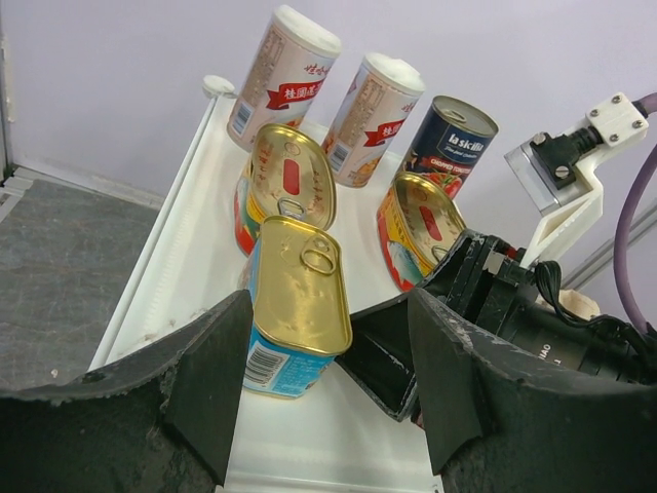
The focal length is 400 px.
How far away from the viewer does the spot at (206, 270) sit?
0.259 m.
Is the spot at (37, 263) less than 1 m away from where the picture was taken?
yes
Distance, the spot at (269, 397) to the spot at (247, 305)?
approx 0.098 m
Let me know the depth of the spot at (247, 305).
Maybe 0.139 m.
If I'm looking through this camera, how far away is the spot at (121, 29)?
Roughly 0.538 m.
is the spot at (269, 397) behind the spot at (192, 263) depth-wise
no
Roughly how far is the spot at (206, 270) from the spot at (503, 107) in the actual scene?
0.577 m or so.
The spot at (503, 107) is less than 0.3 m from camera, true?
no
